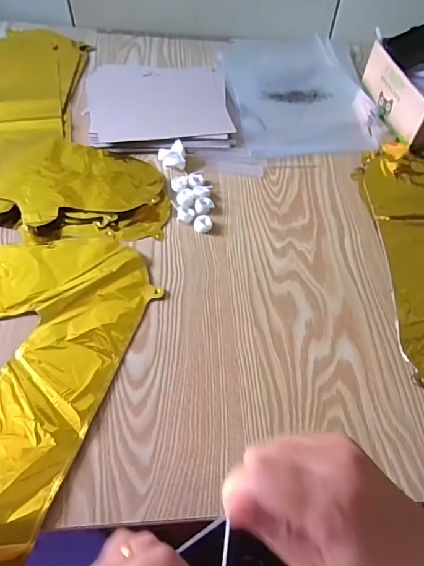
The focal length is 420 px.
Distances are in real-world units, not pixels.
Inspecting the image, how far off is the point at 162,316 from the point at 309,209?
25.6cm

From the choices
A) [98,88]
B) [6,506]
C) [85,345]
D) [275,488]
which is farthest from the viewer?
[98,88]

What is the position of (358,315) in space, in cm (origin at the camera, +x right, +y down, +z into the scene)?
(16.6, 3.8, 47.0)

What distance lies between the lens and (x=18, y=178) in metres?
0.563

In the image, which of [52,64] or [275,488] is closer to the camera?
[275,488]

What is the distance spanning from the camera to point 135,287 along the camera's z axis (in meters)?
0.478

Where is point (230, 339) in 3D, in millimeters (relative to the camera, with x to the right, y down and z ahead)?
(20, 61, 445)

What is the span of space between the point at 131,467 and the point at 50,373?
0.123m

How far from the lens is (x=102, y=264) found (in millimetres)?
495

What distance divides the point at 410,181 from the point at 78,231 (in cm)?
46.1

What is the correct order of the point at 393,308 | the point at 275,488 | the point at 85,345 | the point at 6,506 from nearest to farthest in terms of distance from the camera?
the point at 275,488 < the point at 6,506 < the point at 85,345 < the point at 393,308

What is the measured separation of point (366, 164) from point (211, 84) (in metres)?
0.277

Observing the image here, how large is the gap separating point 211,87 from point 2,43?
14.04 inches

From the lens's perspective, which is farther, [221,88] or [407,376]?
[221,88]

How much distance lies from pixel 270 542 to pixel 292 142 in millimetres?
587

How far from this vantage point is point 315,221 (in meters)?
0.561

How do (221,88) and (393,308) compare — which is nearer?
(393,308)

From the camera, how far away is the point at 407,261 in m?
0.520

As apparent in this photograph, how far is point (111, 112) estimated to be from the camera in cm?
65.7

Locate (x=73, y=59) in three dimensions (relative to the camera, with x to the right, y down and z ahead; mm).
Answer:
(-226, -362, 752)

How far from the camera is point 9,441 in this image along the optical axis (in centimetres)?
36.1

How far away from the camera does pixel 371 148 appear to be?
65.8 cm

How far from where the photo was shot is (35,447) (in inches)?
14.19
